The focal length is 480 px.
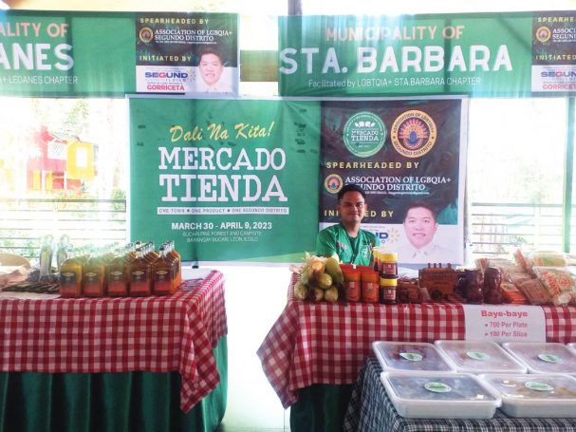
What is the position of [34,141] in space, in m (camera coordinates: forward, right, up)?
(4.77, -2.57, 0.75)

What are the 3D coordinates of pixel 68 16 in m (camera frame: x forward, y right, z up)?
(4.29, -2.00, 1.81)

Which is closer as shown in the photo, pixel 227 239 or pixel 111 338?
pixel 111 338

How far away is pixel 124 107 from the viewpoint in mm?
4388

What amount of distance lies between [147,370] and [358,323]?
1078 millimetres

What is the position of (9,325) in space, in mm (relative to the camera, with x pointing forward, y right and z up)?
(2326, -1382, -540)

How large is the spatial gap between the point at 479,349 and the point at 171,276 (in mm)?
1560

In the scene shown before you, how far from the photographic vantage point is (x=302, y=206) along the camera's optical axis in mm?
4465

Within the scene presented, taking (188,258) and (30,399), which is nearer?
(30,399)

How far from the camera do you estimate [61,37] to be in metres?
4.29

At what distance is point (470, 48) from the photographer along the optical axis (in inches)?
169

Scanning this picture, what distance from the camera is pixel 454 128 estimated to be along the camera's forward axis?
4400 mm

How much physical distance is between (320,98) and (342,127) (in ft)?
1.11

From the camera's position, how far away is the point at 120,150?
4918mm

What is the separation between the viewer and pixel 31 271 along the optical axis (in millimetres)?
2917

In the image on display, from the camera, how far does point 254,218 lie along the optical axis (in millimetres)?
4474

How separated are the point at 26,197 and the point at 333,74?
136 inches

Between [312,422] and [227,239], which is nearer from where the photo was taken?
[312,422]

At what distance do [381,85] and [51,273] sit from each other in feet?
10.3

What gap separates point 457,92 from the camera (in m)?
4.34

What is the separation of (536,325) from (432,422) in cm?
101
